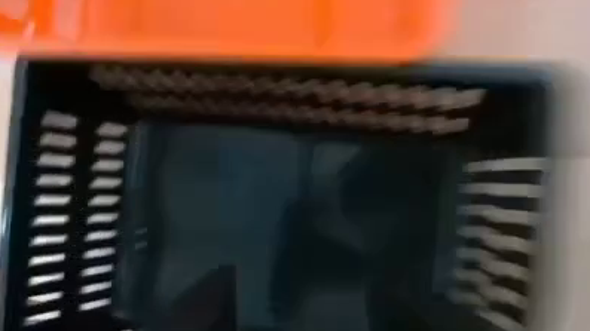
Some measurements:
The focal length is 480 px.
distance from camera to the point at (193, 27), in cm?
12.7 centimeters.
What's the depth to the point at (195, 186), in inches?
7.6 inches.
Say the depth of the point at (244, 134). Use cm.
19.1 centimeters.
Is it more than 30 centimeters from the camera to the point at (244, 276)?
Nope.
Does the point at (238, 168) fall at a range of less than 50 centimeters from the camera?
Yep.
